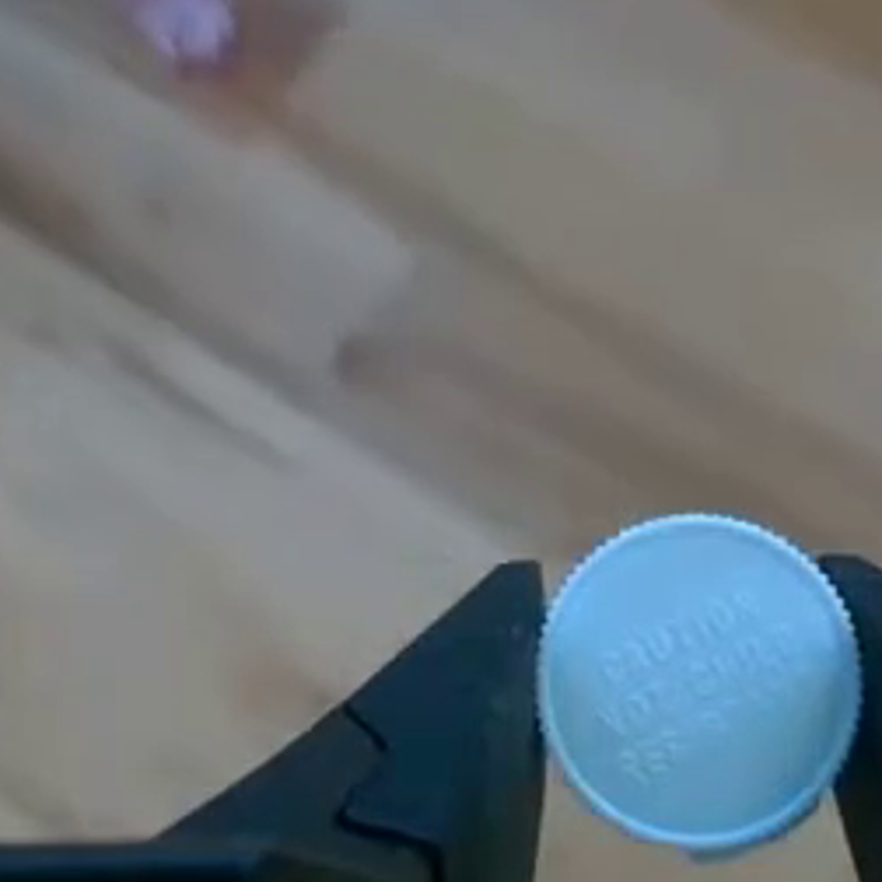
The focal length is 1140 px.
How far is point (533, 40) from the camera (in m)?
0.266
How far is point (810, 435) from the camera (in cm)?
23.8
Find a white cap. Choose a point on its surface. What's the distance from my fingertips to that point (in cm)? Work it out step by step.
Where the fingertips would meet: pixel (697, 605), depth ≈ 10.9 cm
White cap: pixel (698, 652), depth ≈ 9.3 cm
Forward = object depth - fingertip depth = 9.3 - 10.9 = -1.6 cm
Right of the fingertips ≈ -0.2 cm
Down from the fingertips ≈ 0.1 cm
Total distance = sqrt(forward^2 + right^2 + down^2) = sqrt((-1.6)^2 + (-0.2)^2 + 0.1^2) = 1.6 cm
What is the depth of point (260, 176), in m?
0.257
